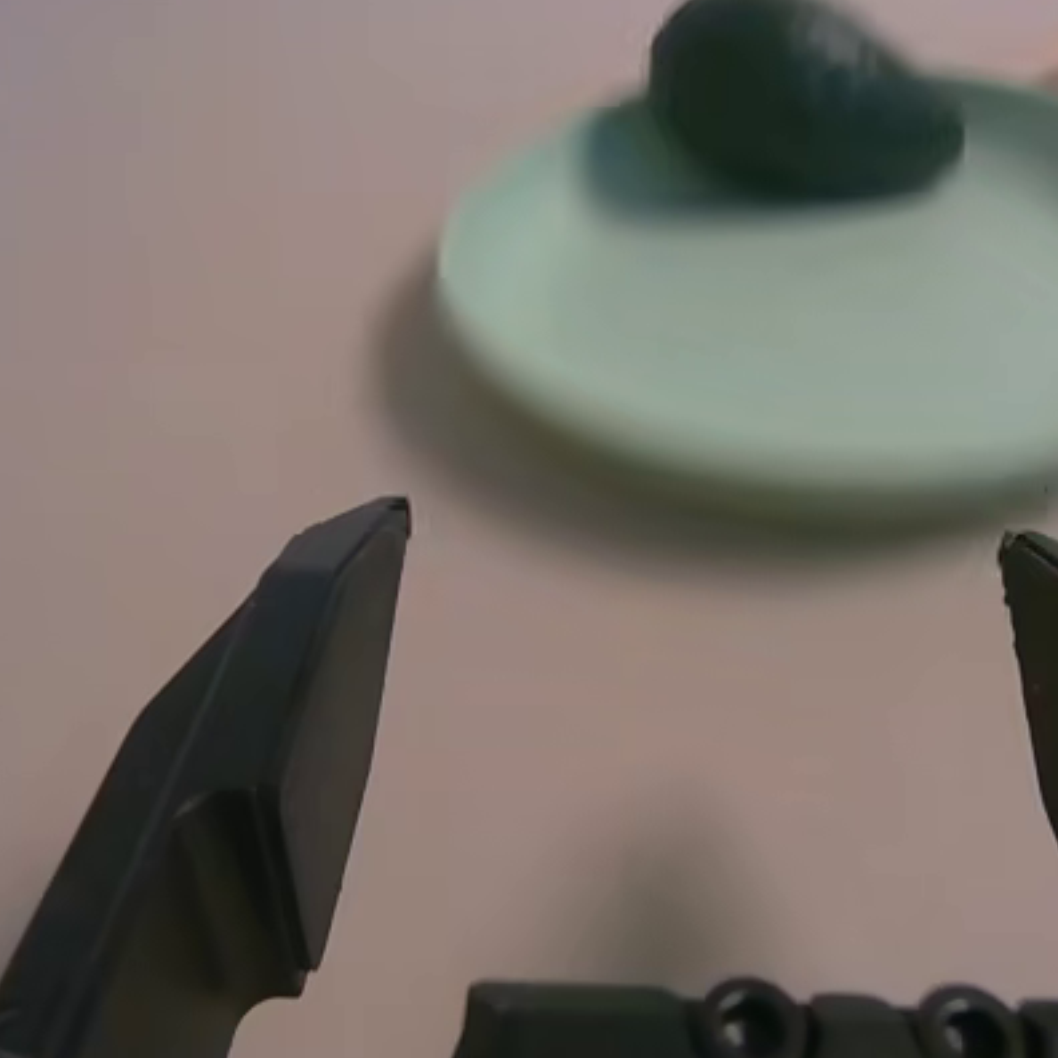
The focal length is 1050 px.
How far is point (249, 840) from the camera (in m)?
0.080
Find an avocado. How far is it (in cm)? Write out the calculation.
Position in the image: (776, 89)
Endpoints: (679, 8), (899, 191)
Apparent size = sqrt((899 - 679)^2 + (191 - 8)^2) = 286 px
True size: about 7.4 cm
Distance from the camera = focal length * true size / apparent size = 1050 * 7.4 / 286 = 27.2 cm
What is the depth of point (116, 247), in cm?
29.7
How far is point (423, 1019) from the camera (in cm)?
13.5
